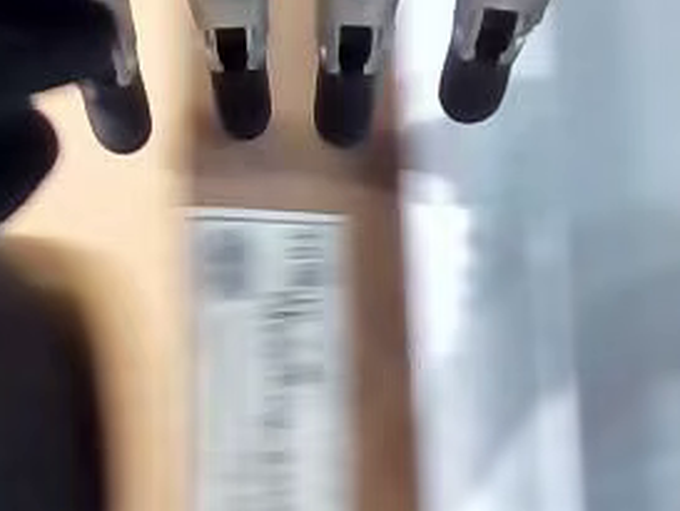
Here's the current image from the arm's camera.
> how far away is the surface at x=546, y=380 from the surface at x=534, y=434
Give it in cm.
1.7 cm
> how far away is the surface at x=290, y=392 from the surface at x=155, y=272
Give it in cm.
4.4 cm
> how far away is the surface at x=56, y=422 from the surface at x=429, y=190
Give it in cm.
11.7 cm
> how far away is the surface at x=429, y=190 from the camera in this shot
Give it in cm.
22.3 cm
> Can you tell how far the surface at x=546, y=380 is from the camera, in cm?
24.5 cm
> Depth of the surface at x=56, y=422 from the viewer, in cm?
18.7 cm
